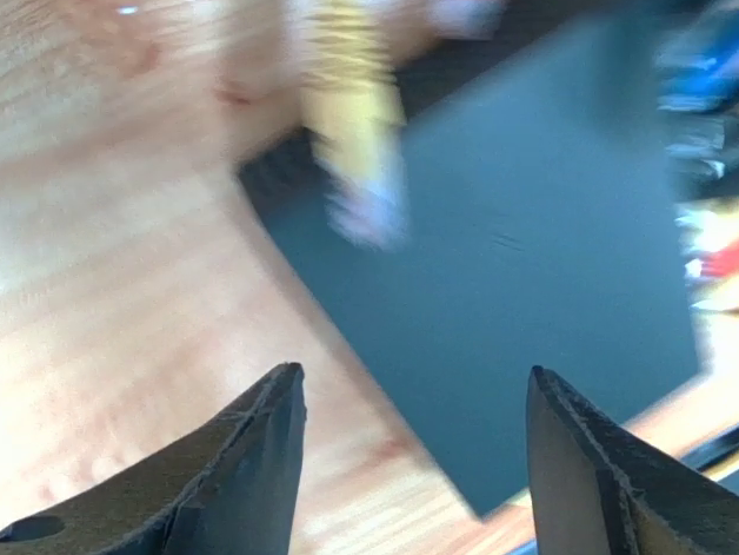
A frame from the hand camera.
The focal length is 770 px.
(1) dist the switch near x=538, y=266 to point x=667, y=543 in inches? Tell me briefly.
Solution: ~5.6 in
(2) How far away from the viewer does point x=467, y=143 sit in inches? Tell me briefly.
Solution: 6.8 in, roughly.
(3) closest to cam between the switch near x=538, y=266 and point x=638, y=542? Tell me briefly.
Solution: The closer one is point x=638, y=542.
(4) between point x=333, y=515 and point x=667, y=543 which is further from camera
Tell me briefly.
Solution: Point x=333, y=515 is more distant.
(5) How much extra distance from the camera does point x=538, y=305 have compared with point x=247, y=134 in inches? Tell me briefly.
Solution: The gap is 1.4 in.
